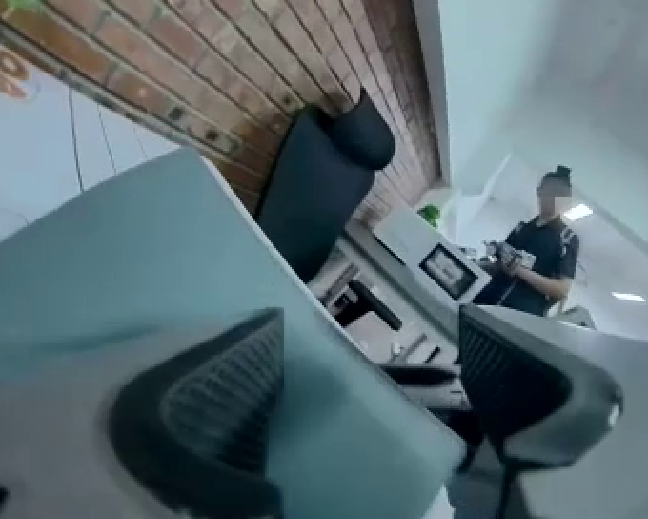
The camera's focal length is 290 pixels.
(1) I'd like the distance from the camera to the spot at pixel (307, 266). Give it in cm.
Solution: 100 centimeters
(2) How far are the spot at pixel (589, 159) and the spot at pixel (485, 123) from each other in cm?
Solution: 121 centimeters
(3) Say whether the spot at pixel (589, 159) is located less than 400 centimeters from the camera that shot this.
Solution: Yes
(4) What is the range offset of the spot at pixel (572, 109) behind the spot at pixel (441, 249) in cm?
Solution: 36 centimeters
(5) Compute the depth of the spot at pixel (485, 123) in camera coordinates. Give it in cm.
Solution: 160 centimeters
(6) Work out whether the spot at pixel (605, 140) or the spot at pixel (465, 79) is the more distant one.
Solution: The spot at pixel (605, 140)
